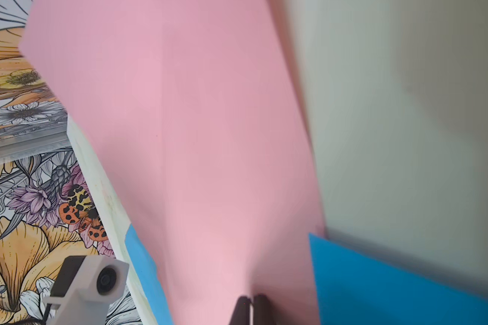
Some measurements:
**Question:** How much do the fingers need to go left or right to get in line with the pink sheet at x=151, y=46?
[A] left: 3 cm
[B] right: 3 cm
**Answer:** A

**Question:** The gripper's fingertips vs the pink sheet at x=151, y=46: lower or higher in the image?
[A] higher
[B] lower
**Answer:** B

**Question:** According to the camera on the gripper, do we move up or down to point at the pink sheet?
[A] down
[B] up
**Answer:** B

